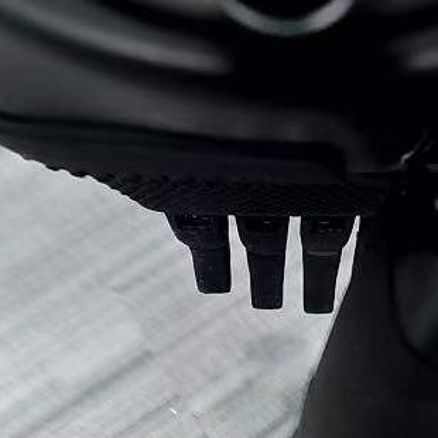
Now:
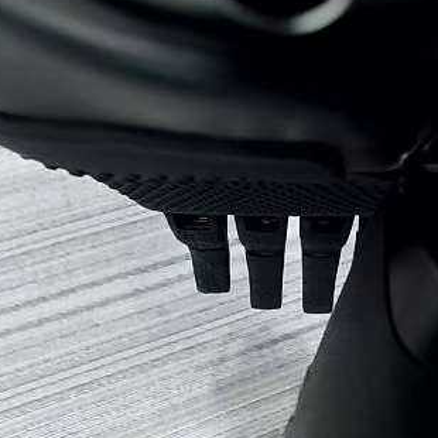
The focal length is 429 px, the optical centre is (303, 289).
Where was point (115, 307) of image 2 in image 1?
hidden
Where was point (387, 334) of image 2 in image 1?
on the gripper
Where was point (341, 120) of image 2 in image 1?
on the gripper
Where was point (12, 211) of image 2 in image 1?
hidden
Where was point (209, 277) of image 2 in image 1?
on the gripper
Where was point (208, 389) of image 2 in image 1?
hidden
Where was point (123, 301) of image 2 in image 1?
hidden
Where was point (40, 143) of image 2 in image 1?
on the gripper
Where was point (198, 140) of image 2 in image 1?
on the gripper
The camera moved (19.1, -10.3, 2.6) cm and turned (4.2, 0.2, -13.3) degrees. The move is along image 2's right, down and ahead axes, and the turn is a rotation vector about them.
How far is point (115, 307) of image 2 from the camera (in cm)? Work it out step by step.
In image 1: hidden, so can't triangulate
Estimated depth: about 54.9 cm
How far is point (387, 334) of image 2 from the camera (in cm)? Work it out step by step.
In image 1: it moves with the camera, so can't triangulate
Estimated depth: about 6.2 cm
